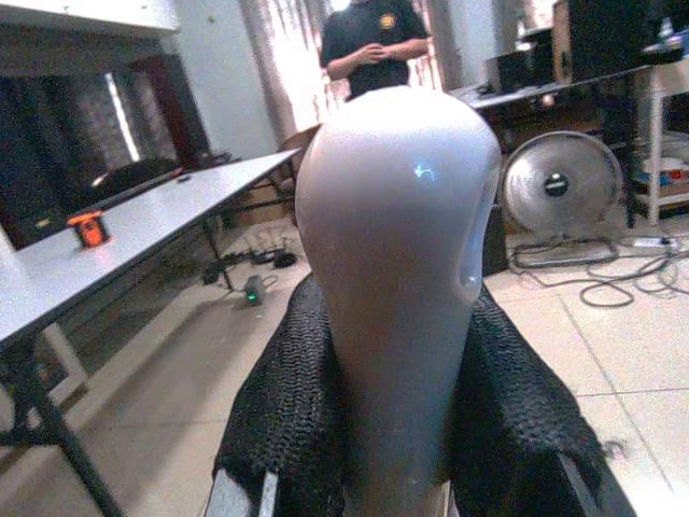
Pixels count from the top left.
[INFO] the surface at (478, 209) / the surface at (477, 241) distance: 0.5 cm
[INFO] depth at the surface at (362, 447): 6.8 cm
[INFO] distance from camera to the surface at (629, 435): 94.6 cm
